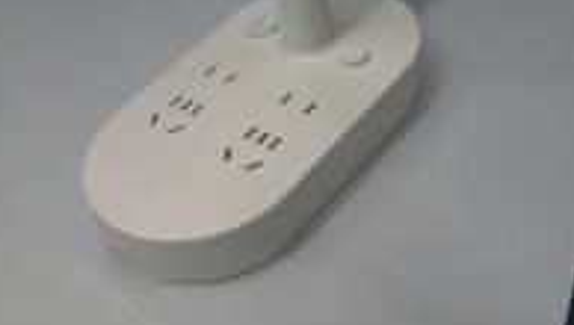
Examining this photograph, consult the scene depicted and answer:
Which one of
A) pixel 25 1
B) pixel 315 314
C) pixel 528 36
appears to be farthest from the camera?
pixel 25 1

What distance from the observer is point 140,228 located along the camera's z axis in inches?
9.53

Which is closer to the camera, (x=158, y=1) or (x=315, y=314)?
(x=315, y=314)

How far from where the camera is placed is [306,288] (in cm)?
25.2

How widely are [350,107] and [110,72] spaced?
0.523ft

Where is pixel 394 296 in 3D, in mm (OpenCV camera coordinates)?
(39, 50, 245)

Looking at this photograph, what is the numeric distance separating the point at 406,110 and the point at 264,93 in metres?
0.07

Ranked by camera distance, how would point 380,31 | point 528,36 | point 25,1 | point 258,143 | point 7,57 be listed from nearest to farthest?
point 258,143 → point 380,31 → point 528,36 → point 7,57 → point 25,1

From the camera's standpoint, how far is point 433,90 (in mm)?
321

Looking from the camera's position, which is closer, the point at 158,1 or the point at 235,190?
the point at 235,190

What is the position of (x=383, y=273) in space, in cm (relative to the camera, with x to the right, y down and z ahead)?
(3.6, 4.3, 25.3)

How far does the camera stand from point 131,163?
0.27 metres

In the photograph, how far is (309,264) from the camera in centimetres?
25.9

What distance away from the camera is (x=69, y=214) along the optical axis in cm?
29.3

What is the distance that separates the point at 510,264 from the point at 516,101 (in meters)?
0.09

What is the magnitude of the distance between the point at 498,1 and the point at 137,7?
20.7cm

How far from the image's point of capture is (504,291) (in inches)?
9.51

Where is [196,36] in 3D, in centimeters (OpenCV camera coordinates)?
(-5.3, -7.2, 37.7)

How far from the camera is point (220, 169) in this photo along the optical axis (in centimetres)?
25.8

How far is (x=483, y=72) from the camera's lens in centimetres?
32.4

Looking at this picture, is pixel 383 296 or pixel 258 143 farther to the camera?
pixel 258 143

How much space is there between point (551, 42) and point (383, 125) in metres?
0.10

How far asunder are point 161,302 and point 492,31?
21.2 cm
